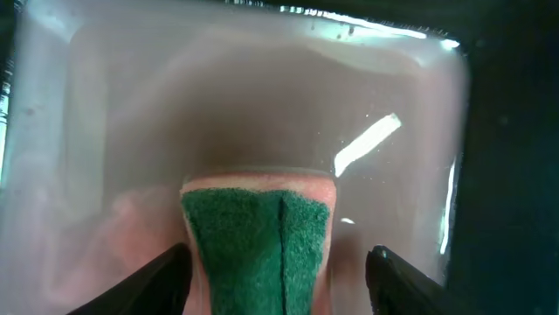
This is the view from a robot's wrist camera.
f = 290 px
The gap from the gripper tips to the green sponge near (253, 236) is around 2.4 centimetres.
